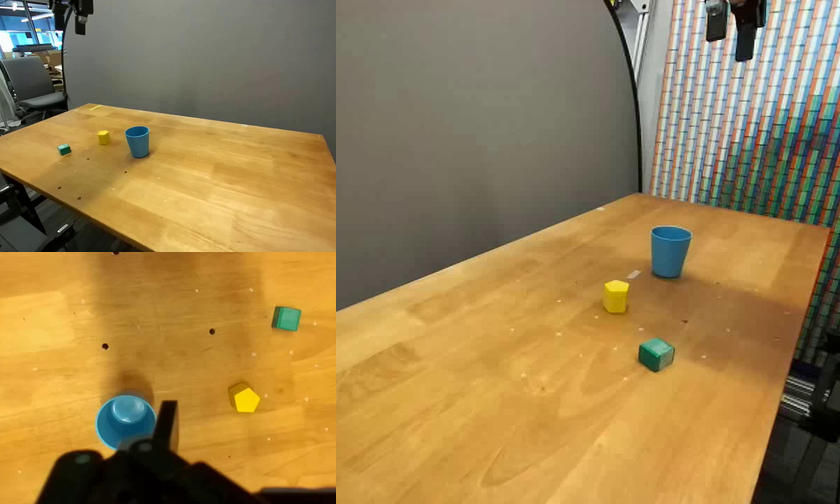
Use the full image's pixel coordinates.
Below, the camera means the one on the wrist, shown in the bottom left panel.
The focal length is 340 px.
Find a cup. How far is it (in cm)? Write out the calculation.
Location: (118, 424)
Opposite edges: (96, 432), (152, 408)
Size in pixels = sqrt((152 - 96)**2 + (432 - 408)**2) = 61 px
True size ~ 9.0 cm
Depth = focal length * true size / size in pixels = 340 * 9.0 / 61 = 50.2 cm
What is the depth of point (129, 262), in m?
0.480
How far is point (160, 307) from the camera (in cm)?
49.6
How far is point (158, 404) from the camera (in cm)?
52.4
